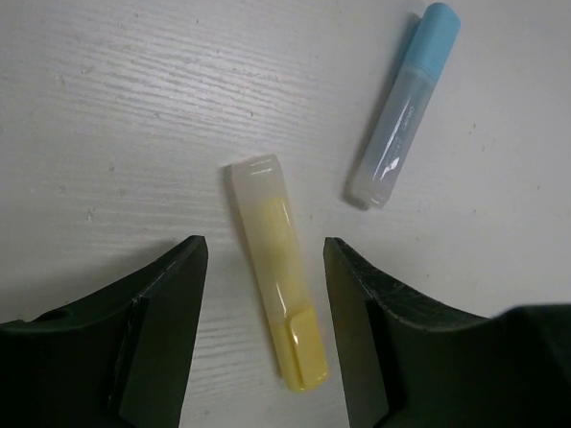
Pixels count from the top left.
> Could you estimate how far the blue marker seen at <401, 107> is from the fingertips of the gripper?
[a] 8 cm
[b] 22 cm
[c] 16 cm
[d] 11 cm
d
> fingertips—the yellow marker seen at <276, 274> distance in centimeters?
3 cm.
